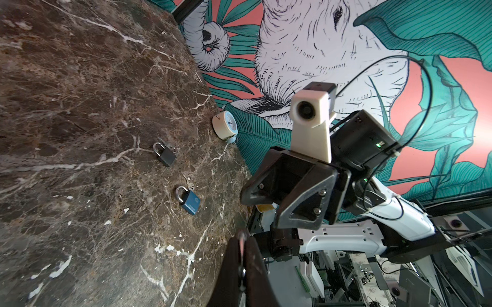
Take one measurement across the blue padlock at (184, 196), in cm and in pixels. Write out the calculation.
Actual size ≈ 6.1 cm
Endpoints: (176, 188), (197, 209)
Apparent size = sqrt((197 - 176)^2 + (209 - 188)^2) = 30 px
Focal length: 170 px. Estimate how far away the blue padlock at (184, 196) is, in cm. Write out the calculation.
Depth = focal length * actual size / apparent size = 170 * 6.1 / 30 = 34.6 cm
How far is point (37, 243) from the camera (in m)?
0.182
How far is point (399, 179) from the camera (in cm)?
62.7
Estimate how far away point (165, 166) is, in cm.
35.9
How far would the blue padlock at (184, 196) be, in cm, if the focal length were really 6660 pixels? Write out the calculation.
Depth = focal length * actual size / apparent size = 6660 * 6.1 / 30 = 1354.2 cm
